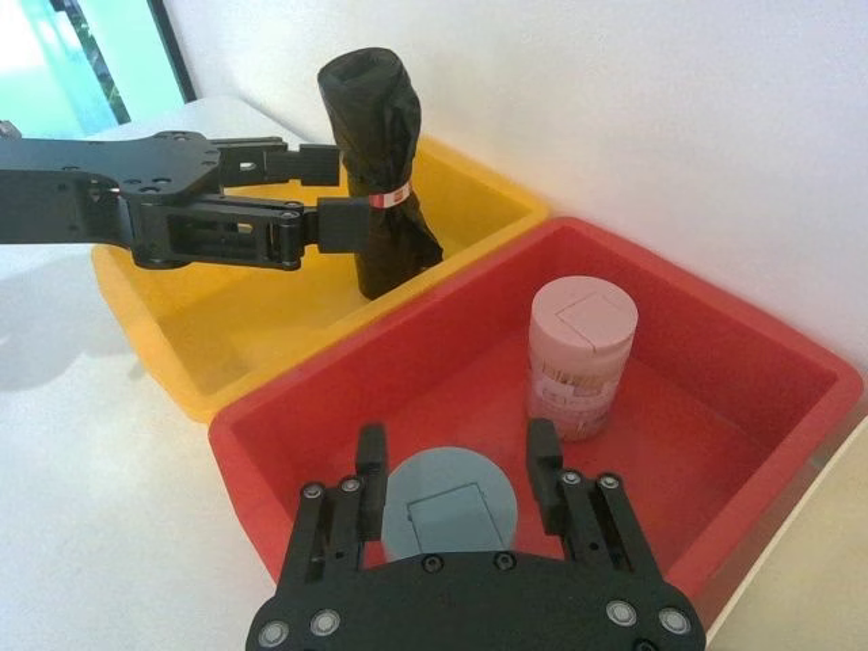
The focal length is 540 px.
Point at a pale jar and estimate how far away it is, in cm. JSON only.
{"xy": [582, 357], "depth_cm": 24.0}
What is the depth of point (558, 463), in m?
0.161
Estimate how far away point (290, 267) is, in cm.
17.8
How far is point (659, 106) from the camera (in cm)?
26.5
